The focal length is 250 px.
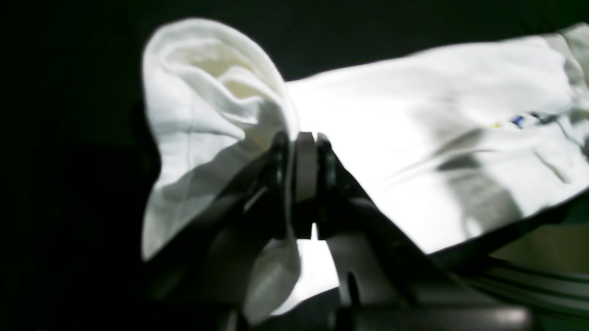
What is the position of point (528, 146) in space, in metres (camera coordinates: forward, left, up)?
(0.293, -0.272, 0.026)

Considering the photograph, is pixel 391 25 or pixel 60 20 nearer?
pixel 60 20

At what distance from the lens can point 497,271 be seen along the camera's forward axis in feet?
0.858

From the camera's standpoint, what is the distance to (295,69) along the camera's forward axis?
9.35 inches

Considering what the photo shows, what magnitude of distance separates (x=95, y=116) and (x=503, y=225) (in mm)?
399

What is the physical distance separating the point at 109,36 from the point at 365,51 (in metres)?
0.232

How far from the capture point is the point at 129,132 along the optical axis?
196 mm

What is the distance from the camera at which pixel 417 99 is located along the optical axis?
0.874ft

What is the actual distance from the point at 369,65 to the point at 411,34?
0.071 metres

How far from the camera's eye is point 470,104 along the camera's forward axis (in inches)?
11.14

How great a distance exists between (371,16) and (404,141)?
0.141 meters

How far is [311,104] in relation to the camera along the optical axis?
236mm

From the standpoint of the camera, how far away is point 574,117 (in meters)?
0.318

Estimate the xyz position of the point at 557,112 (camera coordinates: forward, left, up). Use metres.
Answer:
(0.312, -0.327, 0.071)

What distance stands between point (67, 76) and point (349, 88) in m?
0.237

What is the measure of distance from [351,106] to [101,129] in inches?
8.43

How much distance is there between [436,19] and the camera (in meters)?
0.290

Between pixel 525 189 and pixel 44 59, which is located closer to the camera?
pixel 44 59

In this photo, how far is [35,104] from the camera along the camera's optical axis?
18.3cm

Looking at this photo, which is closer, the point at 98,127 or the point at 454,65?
the point at 98,127

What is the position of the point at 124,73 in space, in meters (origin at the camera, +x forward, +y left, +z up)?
(0.201, 0.141, 0.077)
